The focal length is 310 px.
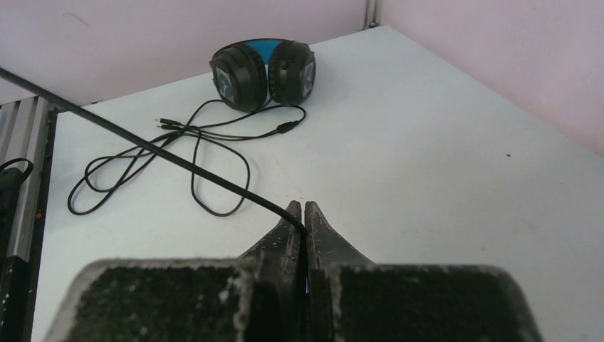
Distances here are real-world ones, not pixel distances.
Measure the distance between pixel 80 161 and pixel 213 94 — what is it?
0.769 feet

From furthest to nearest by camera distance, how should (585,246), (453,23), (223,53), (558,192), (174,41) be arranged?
(174,41) → (453,23) → (223,53) → (558,192) → (585,246)

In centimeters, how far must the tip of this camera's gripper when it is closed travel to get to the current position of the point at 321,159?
29.0

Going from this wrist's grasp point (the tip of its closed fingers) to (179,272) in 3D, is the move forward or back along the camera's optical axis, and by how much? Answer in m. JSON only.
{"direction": "back", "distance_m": 0.115}

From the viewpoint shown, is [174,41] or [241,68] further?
[174,41]

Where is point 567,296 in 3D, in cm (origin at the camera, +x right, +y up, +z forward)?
(25.8, -12.3, 29.8)

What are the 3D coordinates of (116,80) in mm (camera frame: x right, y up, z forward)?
(-382, 185, 616)

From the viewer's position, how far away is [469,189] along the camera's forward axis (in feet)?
1.28

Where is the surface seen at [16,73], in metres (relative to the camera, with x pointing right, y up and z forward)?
(-0.514, 0.174, 0.541)

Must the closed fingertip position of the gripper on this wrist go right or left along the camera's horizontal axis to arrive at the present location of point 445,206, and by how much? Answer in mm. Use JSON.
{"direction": "right", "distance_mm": 174}

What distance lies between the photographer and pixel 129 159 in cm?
45.2

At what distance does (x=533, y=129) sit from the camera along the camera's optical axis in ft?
1.50

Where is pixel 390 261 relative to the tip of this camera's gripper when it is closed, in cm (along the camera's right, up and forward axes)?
(9.4, -7.9, 18.2)

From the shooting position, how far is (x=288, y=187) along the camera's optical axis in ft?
1.33

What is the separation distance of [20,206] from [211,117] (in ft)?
0.92

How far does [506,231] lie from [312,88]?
34.4 centimetres

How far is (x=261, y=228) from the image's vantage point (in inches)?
14.41

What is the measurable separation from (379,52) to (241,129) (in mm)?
343

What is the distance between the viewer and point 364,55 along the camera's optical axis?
0.62m

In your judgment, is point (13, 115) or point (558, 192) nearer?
point (558, 192)

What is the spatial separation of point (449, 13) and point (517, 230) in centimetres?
42.1

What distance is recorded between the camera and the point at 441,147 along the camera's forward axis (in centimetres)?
44.3

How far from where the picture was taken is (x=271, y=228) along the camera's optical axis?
1.199ft

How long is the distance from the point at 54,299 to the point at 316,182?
0.32 m

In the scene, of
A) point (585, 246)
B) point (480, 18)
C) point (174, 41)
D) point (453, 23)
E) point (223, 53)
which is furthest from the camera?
point (174, 41)

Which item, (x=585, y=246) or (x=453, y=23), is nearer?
(x=585, y=246)

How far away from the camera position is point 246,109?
1.575ft
